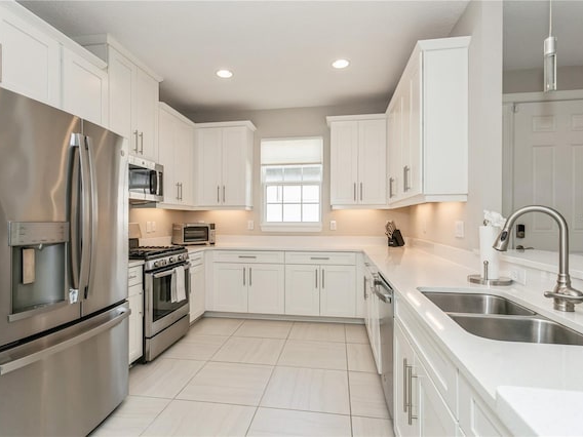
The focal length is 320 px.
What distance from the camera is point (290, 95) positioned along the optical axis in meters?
3.91

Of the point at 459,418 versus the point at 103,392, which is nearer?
the point at 459,418

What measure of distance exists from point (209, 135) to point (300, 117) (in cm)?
125

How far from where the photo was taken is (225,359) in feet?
9.08

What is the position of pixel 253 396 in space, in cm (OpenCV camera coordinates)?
(-27, 124, 219)

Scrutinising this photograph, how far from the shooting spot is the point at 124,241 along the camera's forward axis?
209 cm

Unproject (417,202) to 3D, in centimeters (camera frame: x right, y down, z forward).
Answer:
(101, -13, 255)

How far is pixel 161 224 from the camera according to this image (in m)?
3.94

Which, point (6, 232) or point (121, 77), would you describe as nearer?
point (6, 232)

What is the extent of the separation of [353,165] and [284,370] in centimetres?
250

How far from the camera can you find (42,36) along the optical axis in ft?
6.43

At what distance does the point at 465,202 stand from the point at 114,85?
9.61 ft

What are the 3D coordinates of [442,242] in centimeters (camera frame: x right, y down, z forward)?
(132, 21, 278)

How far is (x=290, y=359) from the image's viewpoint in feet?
9.09

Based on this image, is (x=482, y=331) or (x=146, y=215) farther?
(x=146, y=215)

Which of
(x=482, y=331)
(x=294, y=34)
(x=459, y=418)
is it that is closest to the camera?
(x=459, y=418)

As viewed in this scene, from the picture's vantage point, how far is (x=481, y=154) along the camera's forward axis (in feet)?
6.83

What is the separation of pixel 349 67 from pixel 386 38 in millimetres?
549

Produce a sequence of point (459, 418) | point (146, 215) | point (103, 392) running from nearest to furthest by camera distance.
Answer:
point (459, 418)
point (103, 392)
point (146, 215)

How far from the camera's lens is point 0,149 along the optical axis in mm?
1298

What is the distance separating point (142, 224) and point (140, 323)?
131cm

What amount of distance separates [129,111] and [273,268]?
223cm

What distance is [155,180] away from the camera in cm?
300
